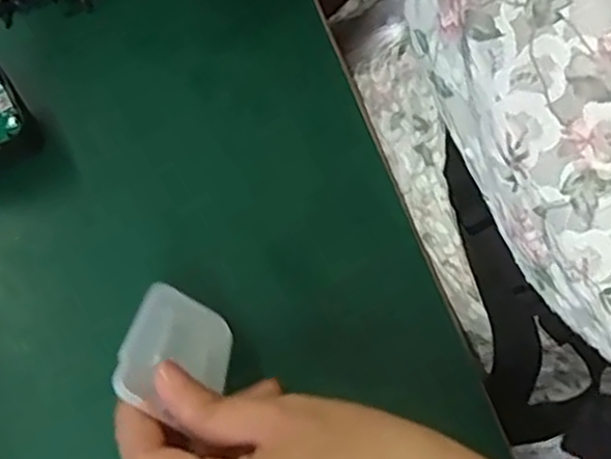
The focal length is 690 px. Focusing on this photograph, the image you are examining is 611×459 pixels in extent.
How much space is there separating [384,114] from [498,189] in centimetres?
14.0

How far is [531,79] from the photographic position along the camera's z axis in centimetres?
22.4

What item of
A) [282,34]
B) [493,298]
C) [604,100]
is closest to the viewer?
[604,100]

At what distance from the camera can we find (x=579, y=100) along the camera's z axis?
0.22 meters

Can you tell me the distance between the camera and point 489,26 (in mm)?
228

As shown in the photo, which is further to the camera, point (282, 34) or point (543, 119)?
point (282, 34)

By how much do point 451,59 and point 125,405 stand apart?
17.2cm

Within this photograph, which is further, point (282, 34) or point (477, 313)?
point (282, 34)

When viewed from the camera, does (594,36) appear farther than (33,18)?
No

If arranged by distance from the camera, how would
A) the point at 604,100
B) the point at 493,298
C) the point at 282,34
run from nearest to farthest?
the point at 604,100
the point at 493,298
the point at 282,34

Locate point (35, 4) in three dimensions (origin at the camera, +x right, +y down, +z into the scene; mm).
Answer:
(-151, -126, 377)

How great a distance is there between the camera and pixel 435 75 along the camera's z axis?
26.9cm

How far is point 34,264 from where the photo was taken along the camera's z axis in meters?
0.38

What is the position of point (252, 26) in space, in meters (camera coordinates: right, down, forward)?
(-0.033, -0.123, 0.422)

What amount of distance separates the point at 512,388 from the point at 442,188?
11.6 centimetres

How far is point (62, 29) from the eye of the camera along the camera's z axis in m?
0.38

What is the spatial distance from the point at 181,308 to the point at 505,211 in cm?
13.8

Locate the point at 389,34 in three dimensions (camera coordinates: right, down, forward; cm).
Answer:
(4.7, -10.9, 39.7)

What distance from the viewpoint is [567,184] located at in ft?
0.73

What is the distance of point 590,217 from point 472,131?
0.06 metres

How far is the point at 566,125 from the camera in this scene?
22.1cm

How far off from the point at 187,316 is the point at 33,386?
0.430 ft

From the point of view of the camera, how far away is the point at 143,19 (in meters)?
0.39
